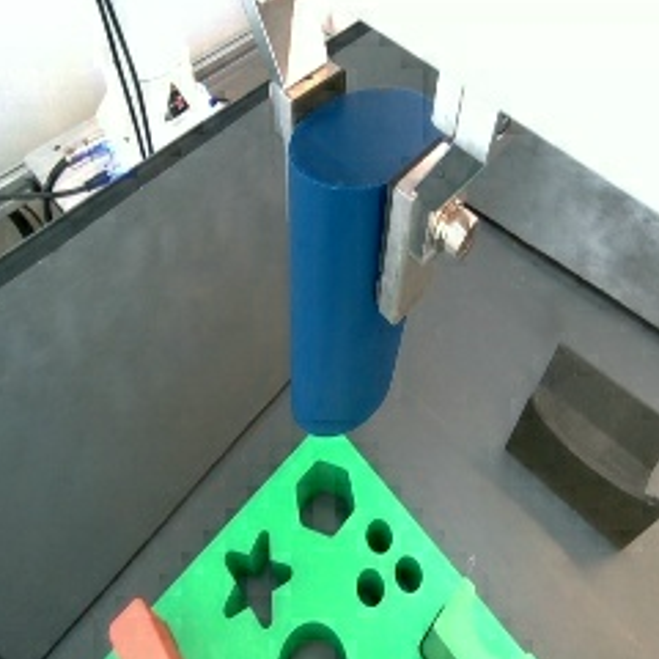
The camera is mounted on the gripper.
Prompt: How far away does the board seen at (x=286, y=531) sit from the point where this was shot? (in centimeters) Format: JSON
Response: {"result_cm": 35.7}

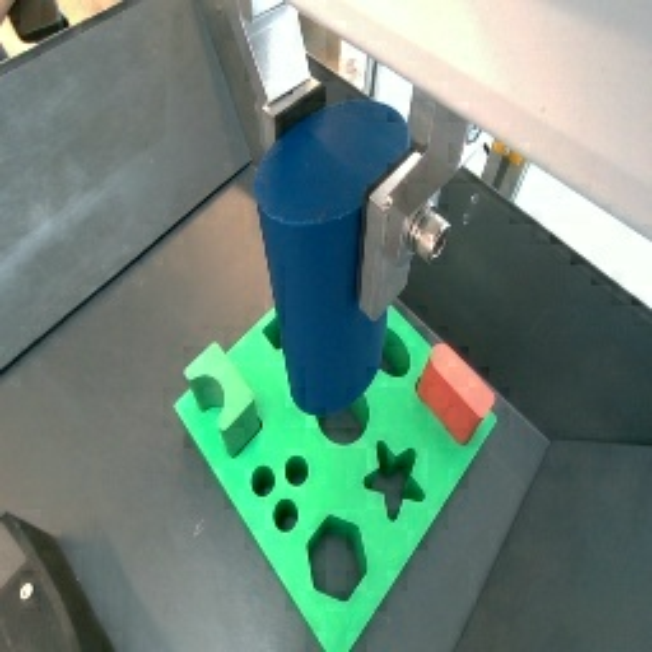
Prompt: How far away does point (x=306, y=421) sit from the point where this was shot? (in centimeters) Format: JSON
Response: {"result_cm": 38.8}

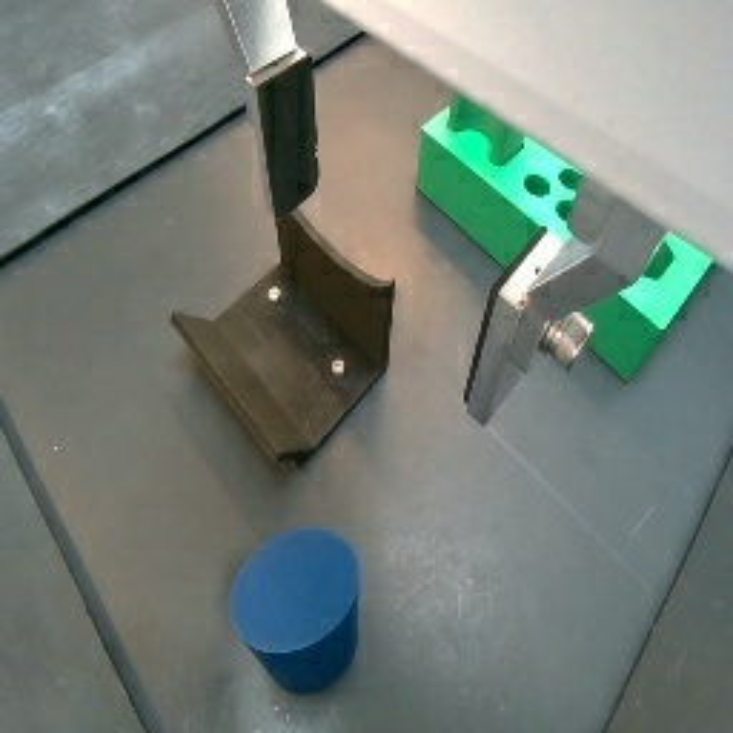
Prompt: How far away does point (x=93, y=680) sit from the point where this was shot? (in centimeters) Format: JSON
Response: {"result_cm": 23.4}

